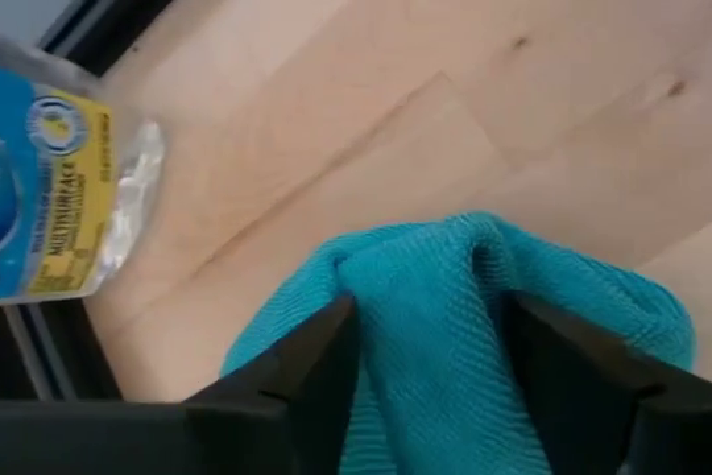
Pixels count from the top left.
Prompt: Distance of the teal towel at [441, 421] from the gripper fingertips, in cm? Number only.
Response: 2.5

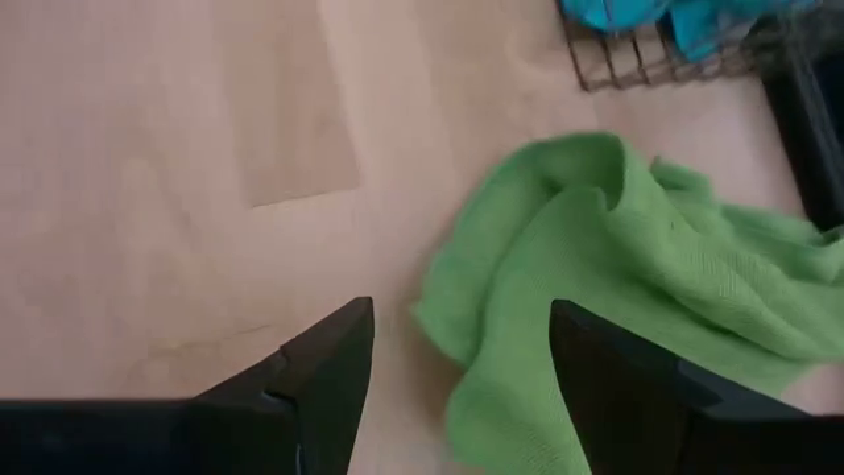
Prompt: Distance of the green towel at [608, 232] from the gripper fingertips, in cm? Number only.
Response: 8.7

